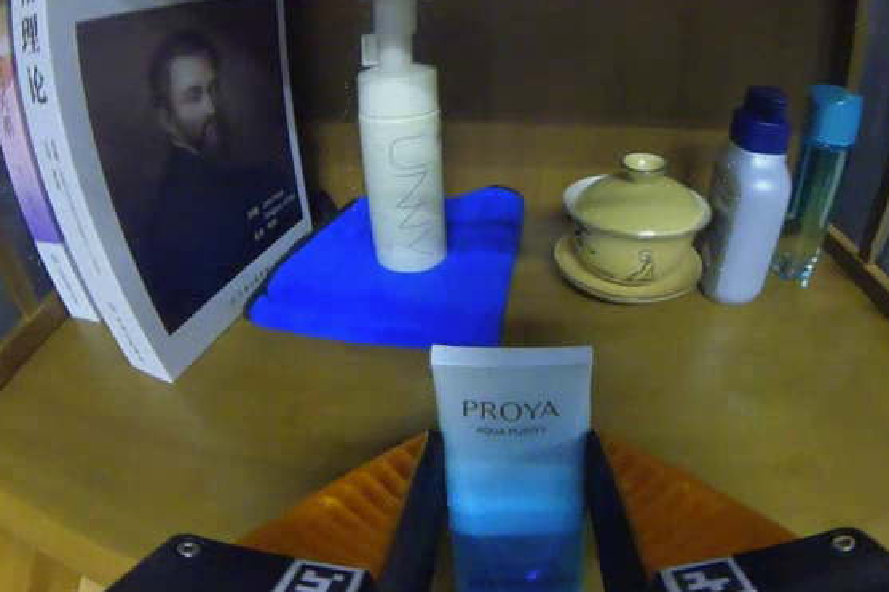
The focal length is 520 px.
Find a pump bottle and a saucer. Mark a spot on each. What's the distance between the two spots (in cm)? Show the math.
Pump bottle: pixel (401, 144), depth ≈ 26.1 cm
Saucer: pixel (623, 294), depth ≈ 27.6 cm
Gap across the image ≈ 14.8 cm
Depth gap = 27.6 - 26.1 = 1.5 cm
Straight-line distance = √(gap across the image² + depth gap²) = √(14.8² + 1.5²) = 14.9 cm
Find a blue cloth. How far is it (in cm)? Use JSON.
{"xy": [403, 288], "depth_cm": 27.2}
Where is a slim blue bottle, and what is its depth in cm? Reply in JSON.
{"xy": [813, 184], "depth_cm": 28.4}
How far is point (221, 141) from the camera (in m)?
0.24
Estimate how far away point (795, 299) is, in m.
0.29
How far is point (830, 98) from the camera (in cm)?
25.6
